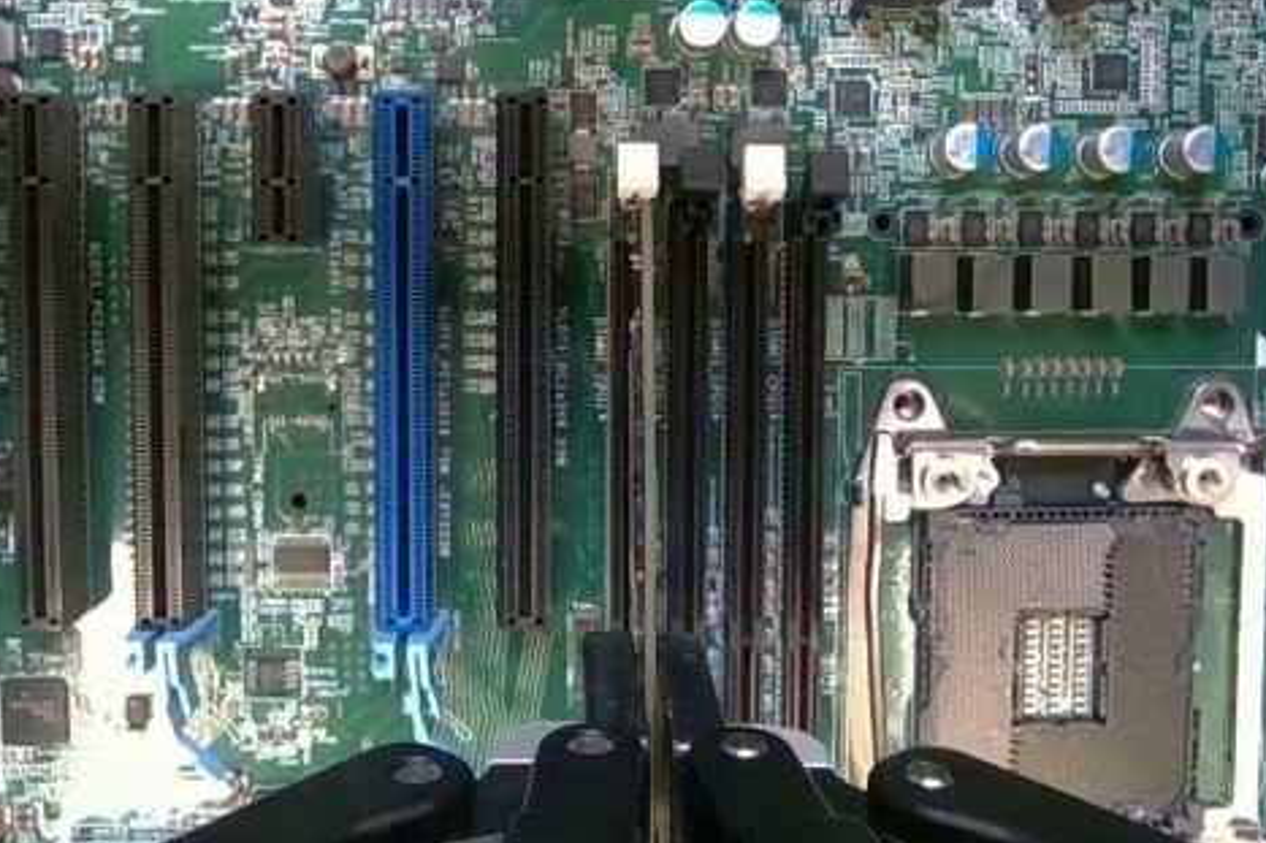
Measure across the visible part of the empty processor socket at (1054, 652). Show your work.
Actual size ≈ 4.8 cm
Opposite edges: (924, 645), (1190, 660)
Size in the image = √((1190 - 924)² + (660 - 645)²) = 266 px
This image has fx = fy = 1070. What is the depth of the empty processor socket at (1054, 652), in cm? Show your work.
Distance = focal length · actual size / size in the image = 1070 · 4.8 / 266 = 19.3 cm
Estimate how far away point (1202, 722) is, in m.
0.19
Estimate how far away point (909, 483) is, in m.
0.19
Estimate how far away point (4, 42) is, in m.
0.18
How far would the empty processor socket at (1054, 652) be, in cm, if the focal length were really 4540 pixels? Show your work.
Distance = focal length · actual size / size in the image = 4540 · 4.8 / 266 = 81.9 cm
